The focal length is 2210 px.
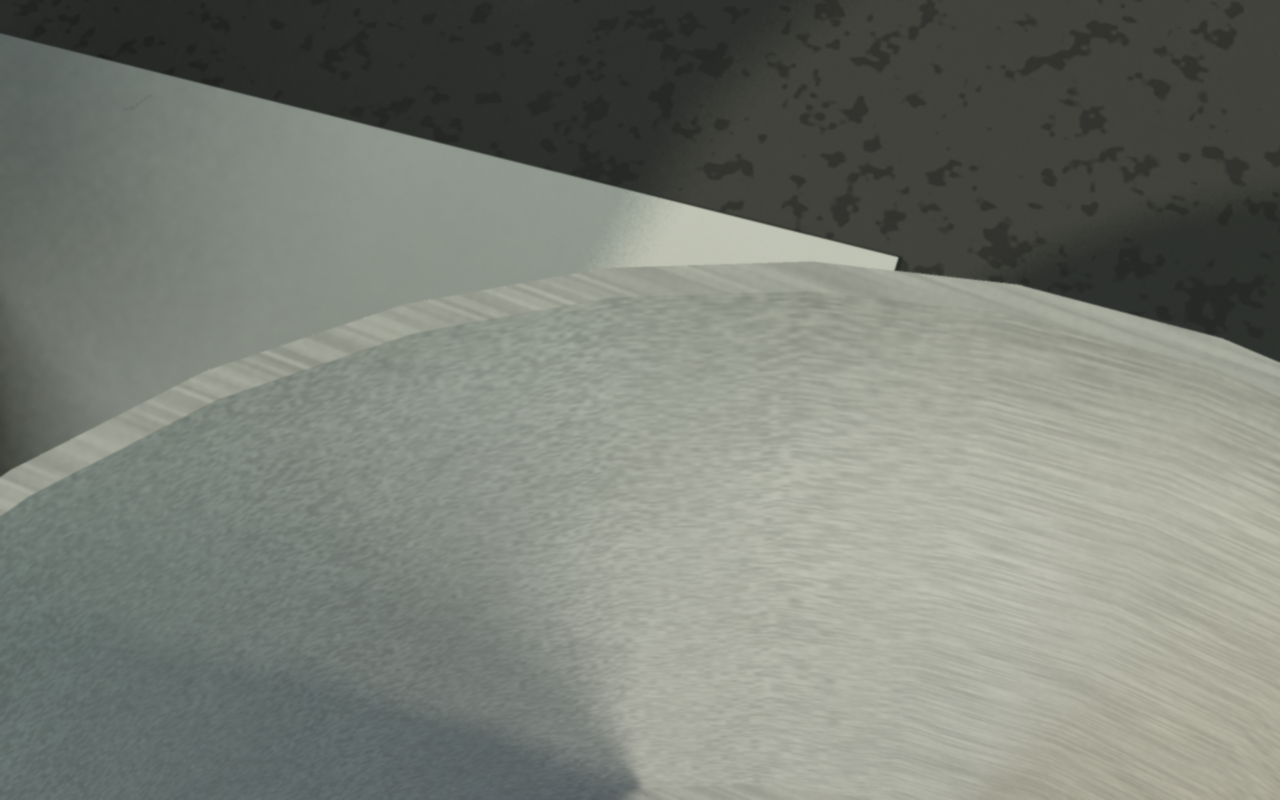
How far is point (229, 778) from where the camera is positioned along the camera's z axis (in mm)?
236

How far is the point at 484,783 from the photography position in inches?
10.59

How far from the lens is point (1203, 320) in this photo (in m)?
0.32

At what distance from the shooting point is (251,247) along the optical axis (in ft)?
1.08

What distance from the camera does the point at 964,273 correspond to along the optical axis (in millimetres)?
326

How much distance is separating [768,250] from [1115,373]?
0.467 ft

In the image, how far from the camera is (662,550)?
226 mm

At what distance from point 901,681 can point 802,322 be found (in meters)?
0.07

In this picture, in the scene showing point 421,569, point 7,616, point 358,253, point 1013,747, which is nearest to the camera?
point 7,616

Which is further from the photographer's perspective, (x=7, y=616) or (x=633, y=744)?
(x=633, y=744)

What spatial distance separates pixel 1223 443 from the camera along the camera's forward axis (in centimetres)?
19.0

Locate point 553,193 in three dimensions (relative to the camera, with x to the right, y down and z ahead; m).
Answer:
(-0.013, -0.031, 0.332)

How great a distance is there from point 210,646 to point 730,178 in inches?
5.75

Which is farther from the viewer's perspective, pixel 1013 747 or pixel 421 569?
pixel 1013 747

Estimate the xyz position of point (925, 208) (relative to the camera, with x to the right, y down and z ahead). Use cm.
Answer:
(4.3, -2.9, 33.2)

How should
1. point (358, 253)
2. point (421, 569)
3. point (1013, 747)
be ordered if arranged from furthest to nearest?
point (358, 253) → point (1013, 747) → point (421, 569)

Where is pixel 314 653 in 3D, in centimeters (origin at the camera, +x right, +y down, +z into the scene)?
(-3.3, 2.6, 22.5)

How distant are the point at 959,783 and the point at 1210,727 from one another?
4.5 centimetres

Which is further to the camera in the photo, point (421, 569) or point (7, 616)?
point (421, 569)

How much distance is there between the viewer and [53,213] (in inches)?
13.05

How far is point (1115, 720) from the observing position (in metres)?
0.24

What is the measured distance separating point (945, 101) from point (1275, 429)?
0.539 feet

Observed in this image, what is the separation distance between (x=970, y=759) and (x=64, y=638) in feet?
0.37
